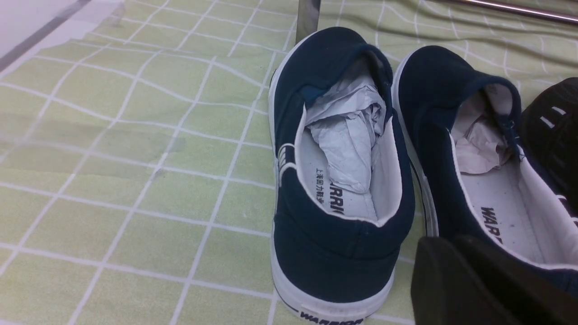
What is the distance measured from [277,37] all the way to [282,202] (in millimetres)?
278

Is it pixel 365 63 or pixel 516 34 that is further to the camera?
pixel 516 34

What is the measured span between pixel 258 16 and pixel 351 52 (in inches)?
9.89

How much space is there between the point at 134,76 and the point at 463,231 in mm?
292

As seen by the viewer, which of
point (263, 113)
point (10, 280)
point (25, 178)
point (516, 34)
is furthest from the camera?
point (516, 34)

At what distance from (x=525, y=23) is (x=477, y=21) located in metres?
0.073

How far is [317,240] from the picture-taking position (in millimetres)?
180

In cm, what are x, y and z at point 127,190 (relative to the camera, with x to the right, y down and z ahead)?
(-11.1, 1.5, 27.4)

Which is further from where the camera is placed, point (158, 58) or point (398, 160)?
point (158, 58)

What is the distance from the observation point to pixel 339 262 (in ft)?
0.590

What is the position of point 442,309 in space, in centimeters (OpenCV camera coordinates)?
(3.2, 3.1, 8.9)

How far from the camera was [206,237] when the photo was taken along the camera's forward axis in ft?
0.837

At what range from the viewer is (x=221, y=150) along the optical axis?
12.20 inches

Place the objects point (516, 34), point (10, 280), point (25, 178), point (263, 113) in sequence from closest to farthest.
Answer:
point (10, 280) → point (25, 178) → point (263, 113) → point (516, 34)

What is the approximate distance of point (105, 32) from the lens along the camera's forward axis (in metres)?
0.404

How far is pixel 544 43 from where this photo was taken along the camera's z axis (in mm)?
493

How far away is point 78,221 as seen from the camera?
253 mm

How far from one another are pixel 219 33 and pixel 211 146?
0.560ft

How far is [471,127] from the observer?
0.957 feet

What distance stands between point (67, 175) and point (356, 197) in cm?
19.4

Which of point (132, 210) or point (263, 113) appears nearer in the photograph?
point (132, 210)

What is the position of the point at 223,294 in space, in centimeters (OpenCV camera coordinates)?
(-3.9, 7.2, 23.0)

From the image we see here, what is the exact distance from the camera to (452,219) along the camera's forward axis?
0.216m
